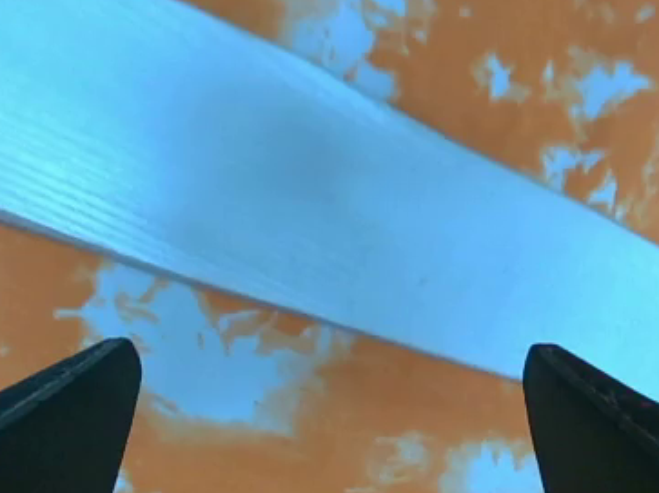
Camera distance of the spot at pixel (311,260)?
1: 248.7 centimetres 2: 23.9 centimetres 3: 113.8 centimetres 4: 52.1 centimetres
2
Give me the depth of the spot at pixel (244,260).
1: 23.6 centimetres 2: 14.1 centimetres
1
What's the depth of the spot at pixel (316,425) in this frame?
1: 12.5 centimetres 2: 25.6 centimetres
2
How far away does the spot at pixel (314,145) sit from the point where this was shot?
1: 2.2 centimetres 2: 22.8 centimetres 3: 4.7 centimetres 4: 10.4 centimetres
2
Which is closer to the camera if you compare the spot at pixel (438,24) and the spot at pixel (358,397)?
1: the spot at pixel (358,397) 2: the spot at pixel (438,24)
2
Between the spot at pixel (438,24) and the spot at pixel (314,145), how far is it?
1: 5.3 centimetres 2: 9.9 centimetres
1
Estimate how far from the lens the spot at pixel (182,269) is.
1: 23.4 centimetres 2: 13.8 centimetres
1
